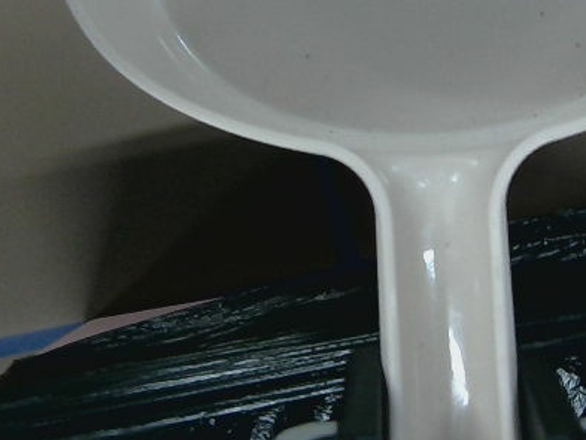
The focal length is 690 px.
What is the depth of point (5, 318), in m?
0.33
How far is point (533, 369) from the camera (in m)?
0.14
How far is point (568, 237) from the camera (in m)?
0.27
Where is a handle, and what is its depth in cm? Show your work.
Pixel: (446, 321)
Edge pixels: (380, 331), (512, 326)
Span in pixels = sqrt((512 - 380)**2 + (331 - 326)**2) = 132 px
Actual span ~ 2.8 cm
Distance = focal length * actual span / span in pixels = 690 * 2.8 / 132 = 14.6 cm
